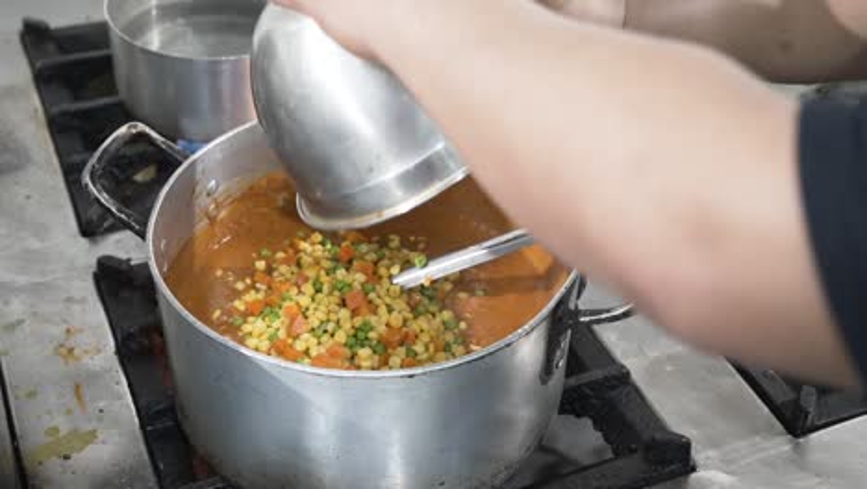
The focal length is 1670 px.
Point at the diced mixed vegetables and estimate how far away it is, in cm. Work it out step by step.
Position in the image: (345, 304)
Endpoints: (217, 275), (465, 323)
Size in the image = √((465 - 217)² + (323 - 275)²) = 253 px
Physical size ≈ 21.3 cm
Distance = focal length × physical size / size in the image = 1670 × 21.3 / 253 = 140.6 cm
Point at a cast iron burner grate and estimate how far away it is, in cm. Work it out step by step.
Position in the image: (86, 113)
Endpoints: (41, 21), (119, 228)
Size in the image = √((119 - 41)² + (228 - 21)²) = 221 px
Physical size ≈ 22.5 cm
Distance = focal length × physical size / size in the image = 1670 × 22.5 / 221 = 170.0 cm
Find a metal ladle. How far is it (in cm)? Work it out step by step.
Position in the image: (464, 258)
Endpoints: (391, 282), (530, 236)
Size in the image = √((530 - 391)² + (282 - 236)²) = 146 px
Physical size ≈ 12.1 cm
Distance = focal length × physical size / size in the image = 1670 × 12.1 / 146 = 138.4 cm
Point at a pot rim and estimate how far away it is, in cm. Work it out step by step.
Position in the image: (315, 369)
Endpoints: (149, 247), (508, 347)
Size in the image = √((508 - 149)² + (347 - 247)²) = 373 px
Physical size ≈ 27.5 cm
Distance = focal length × physical size / size in the image = 1670 × 27.5 / 373 = 123.1 cm
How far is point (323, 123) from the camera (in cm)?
119.6
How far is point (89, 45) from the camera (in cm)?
179.2
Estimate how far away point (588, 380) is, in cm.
140.4
